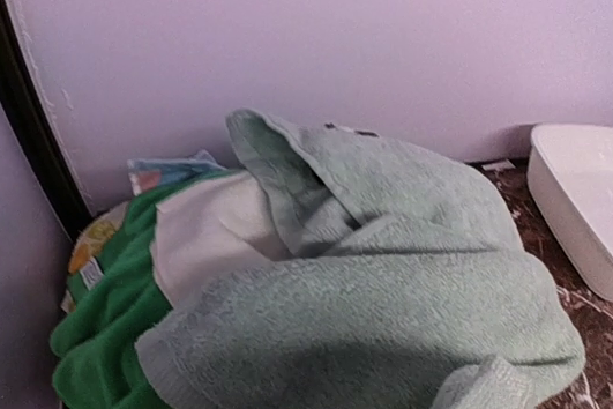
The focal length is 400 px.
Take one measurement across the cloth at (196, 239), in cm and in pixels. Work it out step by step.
True span ≈ 7.5 cm
Edges: (152, 258), (268, 209)
Span in pixels = √((268 - 152)² + (258 - 209)²) = 126 px
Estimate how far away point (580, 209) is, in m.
0.359
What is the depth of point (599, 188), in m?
0.496
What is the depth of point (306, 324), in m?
0.156
